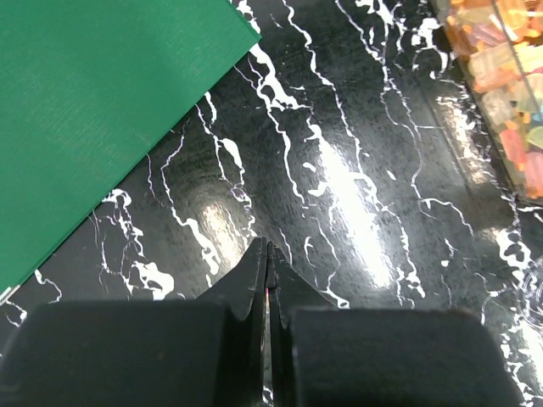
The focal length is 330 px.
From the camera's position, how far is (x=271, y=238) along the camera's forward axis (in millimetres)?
285

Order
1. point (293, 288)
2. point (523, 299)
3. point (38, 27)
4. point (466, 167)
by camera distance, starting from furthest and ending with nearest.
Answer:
point (523, 299), point (466, 167), point (38, 27), point (293, 288)

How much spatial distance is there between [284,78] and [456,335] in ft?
0.844

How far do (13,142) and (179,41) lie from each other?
148 millimetres

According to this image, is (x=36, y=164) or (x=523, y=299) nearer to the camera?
(x=36, y=164)

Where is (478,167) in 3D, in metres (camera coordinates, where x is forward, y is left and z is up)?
(0.280, -0.175, 0.033)

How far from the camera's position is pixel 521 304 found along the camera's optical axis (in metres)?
0.304

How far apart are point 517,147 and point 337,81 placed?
15.3cm

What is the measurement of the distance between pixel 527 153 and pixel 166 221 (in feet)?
0.976

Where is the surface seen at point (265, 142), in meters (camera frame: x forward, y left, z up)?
(0.270, 0.006, 0.052)

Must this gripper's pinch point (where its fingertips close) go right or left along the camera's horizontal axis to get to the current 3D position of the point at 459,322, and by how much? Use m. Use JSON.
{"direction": "right", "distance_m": 0.020}

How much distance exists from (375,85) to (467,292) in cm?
20.3

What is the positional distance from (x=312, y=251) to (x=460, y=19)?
213 millimetres

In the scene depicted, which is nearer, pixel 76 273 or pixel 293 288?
pixel 293 288

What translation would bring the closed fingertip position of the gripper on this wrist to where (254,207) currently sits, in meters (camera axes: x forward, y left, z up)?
(0.130, 0.013, 0.019)

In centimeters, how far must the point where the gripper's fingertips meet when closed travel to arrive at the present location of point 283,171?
13.5

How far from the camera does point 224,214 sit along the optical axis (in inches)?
11.00

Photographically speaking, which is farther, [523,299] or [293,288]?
[523,299]

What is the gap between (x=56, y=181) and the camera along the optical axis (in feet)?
0.860

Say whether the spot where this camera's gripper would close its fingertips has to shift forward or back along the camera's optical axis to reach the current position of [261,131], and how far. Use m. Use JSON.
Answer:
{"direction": "forward", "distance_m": 0.119}

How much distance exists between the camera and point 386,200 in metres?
0.282

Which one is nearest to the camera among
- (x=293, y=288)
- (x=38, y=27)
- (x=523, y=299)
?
(x=293, y=288)

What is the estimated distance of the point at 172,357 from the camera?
30mm

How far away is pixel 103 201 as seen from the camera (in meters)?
0.274

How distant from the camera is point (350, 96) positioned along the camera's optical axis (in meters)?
0.266

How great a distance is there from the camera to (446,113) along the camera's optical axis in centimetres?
27.1

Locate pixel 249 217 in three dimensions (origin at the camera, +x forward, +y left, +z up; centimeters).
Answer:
(28.1, 1.9, -0.9)
